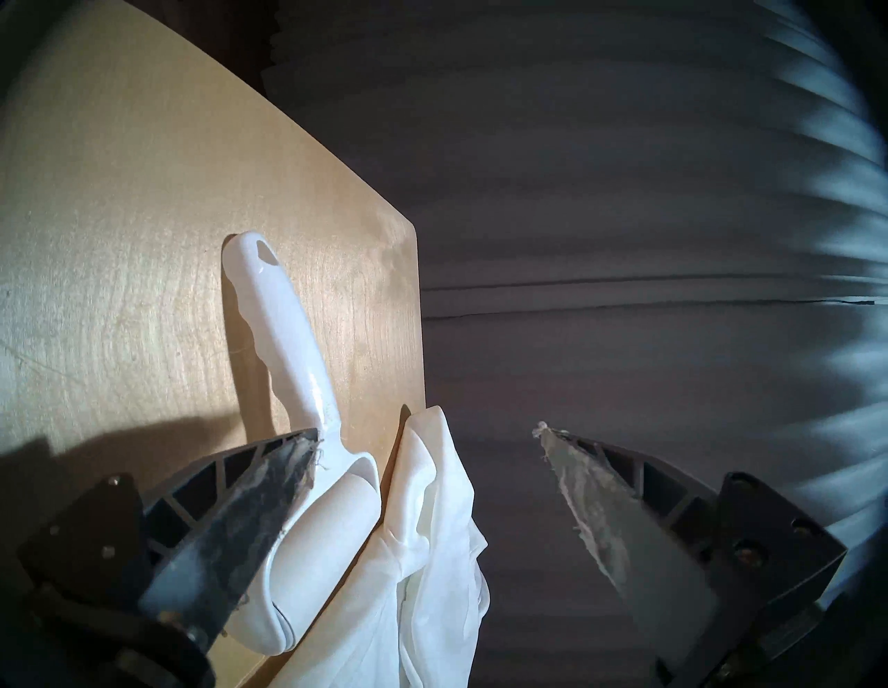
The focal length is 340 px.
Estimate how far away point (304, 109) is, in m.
1.081
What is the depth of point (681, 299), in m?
0.878
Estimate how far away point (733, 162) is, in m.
0.810
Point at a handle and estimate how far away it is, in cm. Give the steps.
Location: (269, 307)
Edges: (240, 234), (324, 437)
Size in the image = √((324 - 240)² + (437 - 234)²) = 220 px
Real size ≈ 10.1 cm
Distance = focal length · real size / size in the image = 340 · 10.1 / 220 = 15.6 cm
